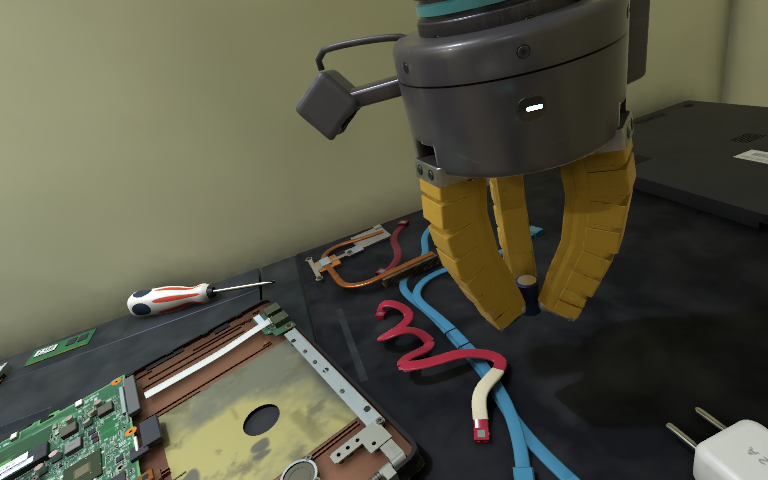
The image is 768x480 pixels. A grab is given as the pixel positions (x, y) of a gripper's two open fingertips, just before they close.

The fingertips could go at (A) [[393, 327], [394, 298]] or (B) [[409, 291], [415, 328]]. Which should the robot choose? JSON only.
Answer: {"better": "A", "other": "slips"}

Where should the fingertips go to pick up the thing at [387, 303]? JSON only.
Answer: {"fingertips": [[391, 332], [393, 294]]}

